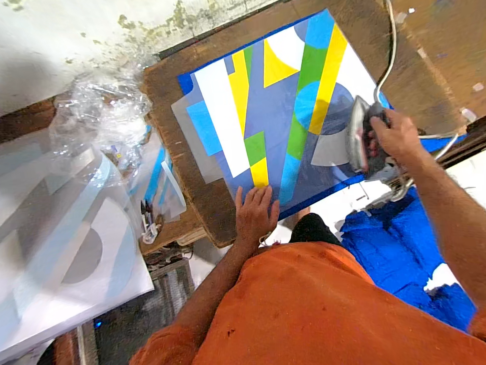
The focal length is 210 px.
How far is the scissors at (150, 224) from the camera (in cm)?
63.6
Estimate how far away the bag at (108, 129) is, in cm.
63.9
